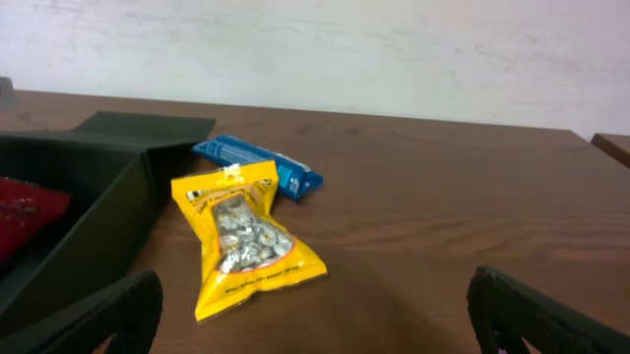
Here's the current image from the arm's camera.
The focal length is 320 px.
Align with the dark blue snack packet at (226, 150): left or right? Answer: left
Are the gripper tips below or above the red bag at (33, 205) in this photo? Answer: Below.
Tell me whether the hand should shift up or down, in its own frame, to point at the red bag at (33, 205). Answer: down
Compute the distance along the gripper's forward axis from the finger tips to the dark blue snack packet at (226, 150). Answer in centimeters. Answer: 30.9
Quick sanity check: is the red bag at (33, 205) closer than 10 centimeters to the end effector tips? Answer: No.
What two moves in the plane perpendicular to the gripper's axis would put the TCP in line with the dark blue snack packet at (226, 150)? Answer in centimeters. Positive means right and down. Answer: (-11.0, 6.8)
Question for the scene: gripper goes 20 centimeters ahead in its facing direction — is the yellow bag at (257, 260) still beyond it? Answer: No.
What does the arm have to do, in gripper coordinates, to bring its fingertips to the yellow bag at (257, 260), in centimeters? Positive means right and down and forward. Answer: (-4.7, 10.5, 14.3)
